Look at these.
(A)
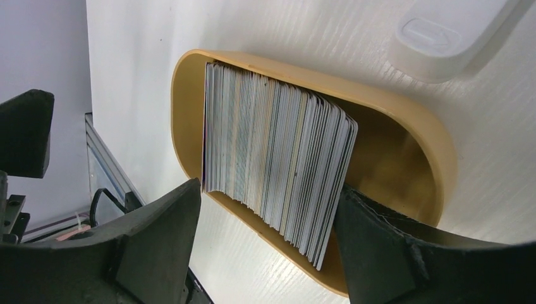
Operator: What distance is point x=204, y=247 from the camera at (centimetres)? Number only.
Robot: 32.7
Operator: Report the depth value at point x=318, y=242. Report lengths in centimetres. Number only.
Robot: 15.0
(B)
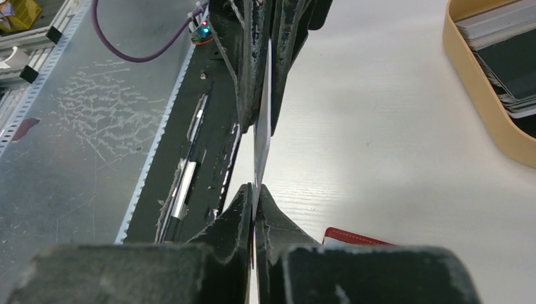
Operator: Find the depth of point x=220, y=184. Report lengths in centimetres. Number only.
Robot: 34.5
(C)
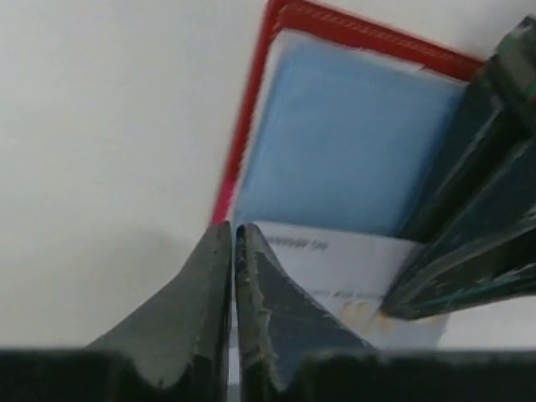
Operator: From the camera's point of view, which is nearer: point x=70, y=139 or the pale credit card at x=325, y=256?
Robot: point x=70, y=139
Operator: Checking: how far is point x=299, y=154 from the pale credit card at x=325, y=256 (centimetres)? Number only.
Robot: 3.3
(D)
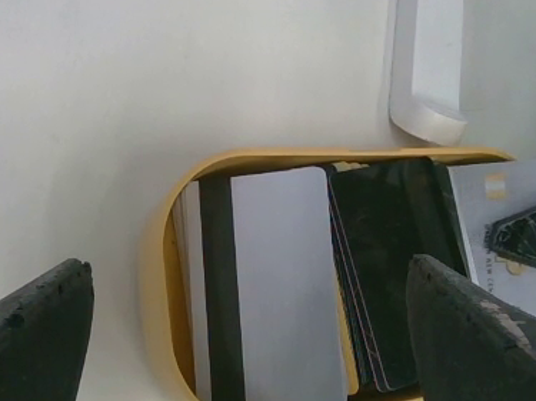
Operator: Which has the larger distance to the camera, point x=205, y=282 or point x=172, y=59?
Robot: point x=172, y=59
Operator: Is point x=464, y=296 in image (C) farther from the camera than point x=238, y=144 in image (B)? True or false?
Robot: False.
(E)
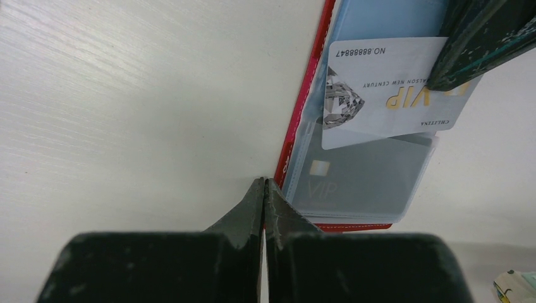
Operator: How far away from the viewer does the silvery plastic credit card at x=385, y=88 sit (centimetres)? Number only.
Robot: 13.6
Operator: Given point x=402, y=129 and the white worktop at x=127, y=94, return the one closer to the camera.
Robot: white worktop at x=127, y=94
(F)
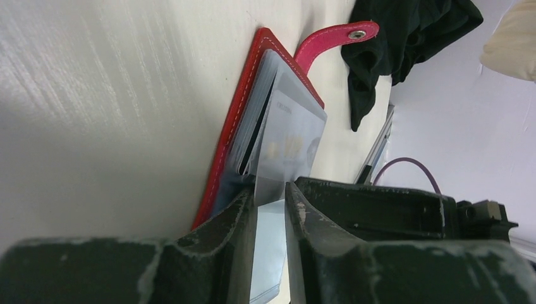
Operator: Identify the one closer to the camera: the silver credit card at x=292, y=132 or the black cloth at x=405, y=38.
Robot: silver credit card
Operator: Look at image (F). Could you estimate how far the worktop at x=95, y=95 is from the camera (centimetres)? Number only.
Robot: 7.4
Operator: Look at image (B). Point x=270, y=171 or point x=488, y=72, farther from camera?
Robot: point x=270, y=171
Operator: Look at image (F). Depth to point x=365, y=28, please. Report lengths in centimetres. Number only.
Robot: 17.0
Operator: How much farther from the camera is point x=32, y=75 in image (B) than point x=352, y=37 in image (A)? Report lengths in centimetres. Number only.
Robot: 45.6
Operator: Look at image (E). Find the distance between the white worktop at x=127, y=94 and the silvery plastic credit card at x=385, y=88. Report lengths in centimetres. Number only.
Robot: 12.0
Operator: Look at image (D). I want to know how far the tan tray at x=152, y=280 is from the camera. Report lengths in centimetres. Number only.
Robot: 22.5
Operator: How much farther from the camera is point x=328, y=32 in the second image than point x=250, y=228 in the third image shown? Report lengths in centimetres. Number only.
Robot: 25.3
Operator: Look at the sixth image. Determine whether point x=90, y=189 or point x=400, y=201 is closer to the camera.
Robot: point x=90, y=189
